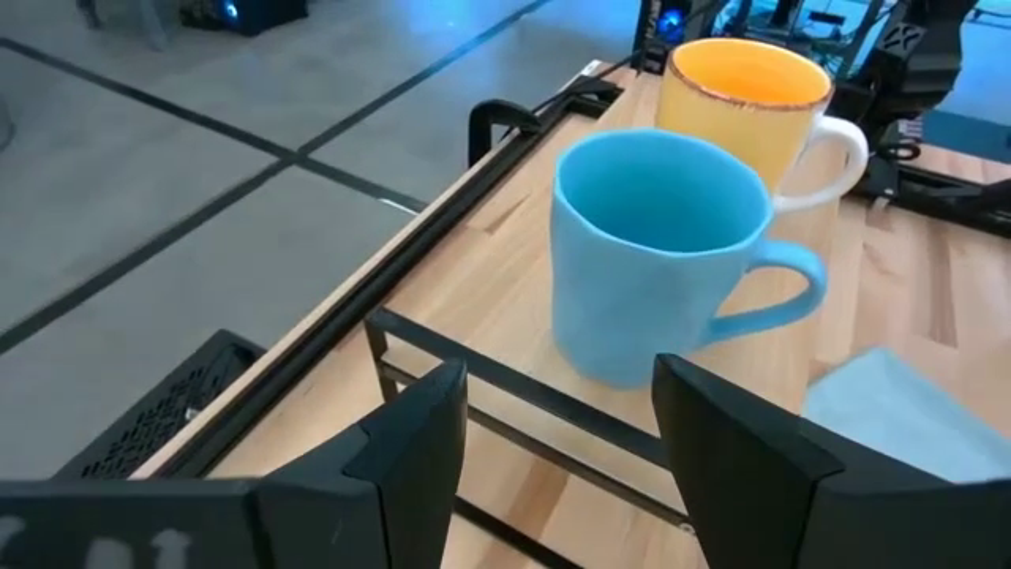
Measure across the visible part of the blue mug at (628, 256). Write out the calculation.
Real size ≈ 9.5 cm
Opposite edges: (553, 289), (767, 196)
Apparent size = √((767 − 553)² + (289 − 196)²) = 233 px
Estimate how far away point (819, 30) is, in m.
2.976
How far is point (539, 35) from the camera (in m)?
3.115
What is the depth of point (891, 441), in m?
0.400
